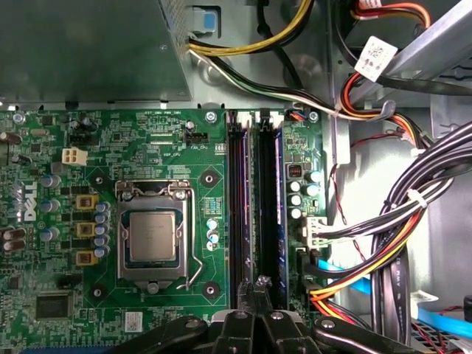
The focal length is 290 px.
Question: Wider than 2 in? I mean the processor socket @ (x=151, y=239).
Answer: No.

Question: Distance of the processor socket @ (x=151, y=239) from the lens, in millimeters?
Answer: 192 mm.

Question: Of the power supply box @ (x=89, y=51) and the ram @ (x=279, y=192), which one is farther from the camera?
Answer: The ram.

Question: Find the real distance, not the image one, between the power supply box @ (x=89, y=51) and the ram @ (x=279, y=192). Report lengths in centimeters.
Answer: 12.9 cm.

